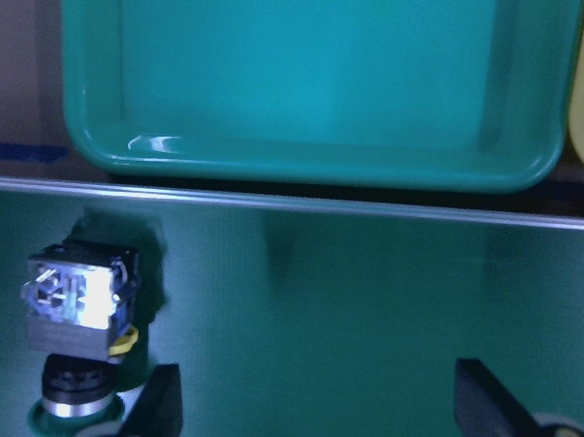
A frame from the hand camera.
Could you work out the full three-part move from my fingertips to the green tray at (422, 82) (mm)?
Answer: right by 64, up by 116, forward by 97
